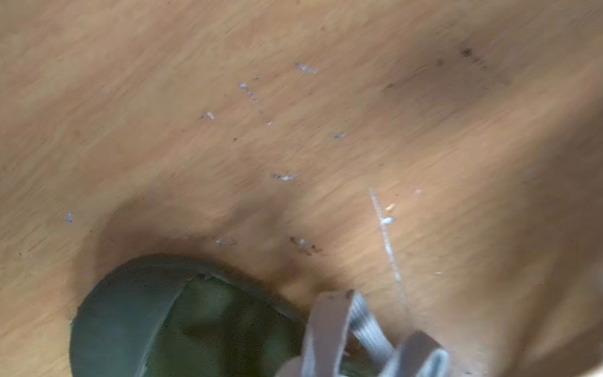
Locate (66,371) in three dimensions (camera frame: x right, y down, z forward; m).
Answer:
(-0.123, 0.090, 0.191)

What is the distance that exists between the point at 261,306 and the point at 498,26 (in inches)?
6.55

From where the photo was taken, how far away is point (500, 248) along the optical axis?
187mm

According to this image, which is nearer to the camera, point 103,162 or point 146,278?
point 146,278

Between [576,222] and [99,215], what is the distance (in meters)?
0.238

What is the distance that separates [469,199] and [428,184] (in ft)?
0.069

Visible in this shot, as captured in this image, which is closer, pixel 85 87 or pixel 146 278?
pixel 146 278

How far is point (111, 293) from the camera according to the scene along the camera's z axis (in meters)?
0.167

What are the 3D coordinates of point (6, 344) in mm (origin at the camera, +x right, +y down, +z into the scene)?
(-154, 77, 192)

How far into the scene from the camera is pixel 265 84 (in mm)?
190

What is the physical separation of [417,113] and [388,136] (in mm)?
17

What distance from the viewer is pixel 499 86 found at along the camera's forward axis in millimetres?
188

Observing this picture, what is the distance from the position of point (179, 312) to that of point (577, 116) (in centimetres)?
20.5

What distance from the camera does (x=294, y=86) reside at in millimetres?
190

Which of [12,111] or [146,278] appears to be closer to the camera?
[146,278]

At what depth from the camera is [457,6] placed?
0.189 metres

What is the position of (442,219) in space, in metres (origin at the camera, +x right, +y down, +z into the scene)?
(0.070, 0.015, 0.187)

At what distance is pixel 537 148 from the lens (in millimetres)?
187

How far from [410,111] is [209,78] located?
99 mm

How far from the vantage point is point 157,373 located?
156 mm

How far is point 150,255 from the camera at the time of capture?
18.6 centimetres
